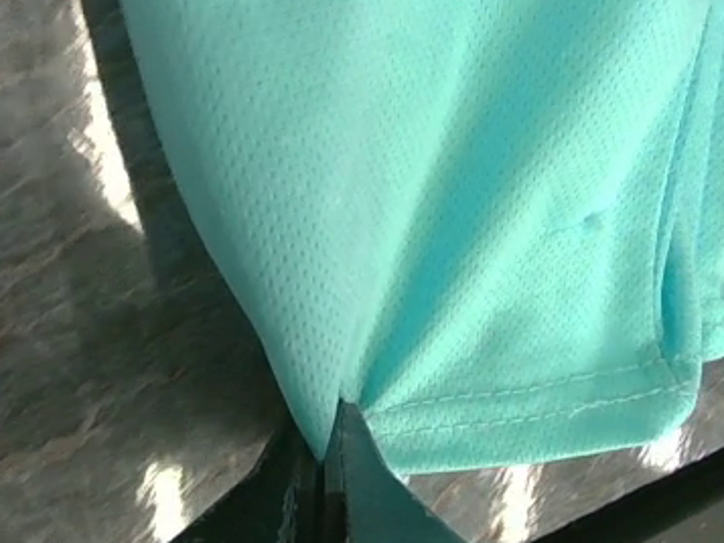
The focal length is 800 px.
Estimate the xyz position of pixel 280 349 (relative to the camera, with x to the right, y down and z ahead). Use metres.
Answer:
(-0.013, 0.013, 0.127)

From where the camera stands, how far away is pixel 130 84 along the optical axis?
0.369 feet

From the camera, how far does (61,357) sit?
0.120m

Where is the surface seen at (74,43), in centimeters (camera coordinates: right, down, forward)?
(-3.8, -3.0, 10.6)

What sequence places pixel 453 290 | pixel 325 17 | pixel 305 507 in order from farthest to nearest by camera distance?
1. pixel 453 290
2. pixel 325 17
3. pixel 305 507

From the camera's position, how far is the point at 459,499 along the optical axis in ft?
0.612

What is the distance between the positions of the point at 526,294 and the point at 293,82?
67mm

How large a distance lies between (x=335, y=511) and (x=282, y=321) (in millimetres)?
40

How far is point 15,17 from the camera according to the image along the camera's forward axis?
3.99 inches

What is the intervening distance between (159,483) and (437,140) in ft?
0.254

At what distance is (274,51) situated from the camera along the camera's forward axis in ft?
0.370

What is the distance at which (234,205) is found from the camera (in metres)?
0.115

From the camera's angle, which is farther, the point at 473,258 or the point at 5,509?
the point at 473,258

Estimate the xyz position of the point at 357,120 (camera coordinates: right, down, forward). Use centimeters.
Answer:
(-0.1, -2.3, 12.5)

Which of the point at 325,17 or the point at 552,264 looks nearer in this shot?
the point at 325,17

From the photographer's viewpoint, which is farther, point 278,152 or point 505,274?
point 505,274

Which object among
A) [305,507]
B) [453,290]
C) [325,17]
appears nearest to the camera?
[305,507]

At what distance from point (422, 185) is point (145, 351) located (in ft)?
0.180

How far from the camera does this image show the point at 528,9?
0.457ft

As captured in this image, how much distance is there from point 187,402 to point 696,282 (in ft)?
0.385

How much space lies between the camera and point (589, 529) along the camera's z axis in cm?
22.7

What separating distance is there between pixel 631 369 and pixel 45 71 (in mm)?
134

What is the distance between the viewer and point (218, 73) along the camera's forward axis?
0.357 ft
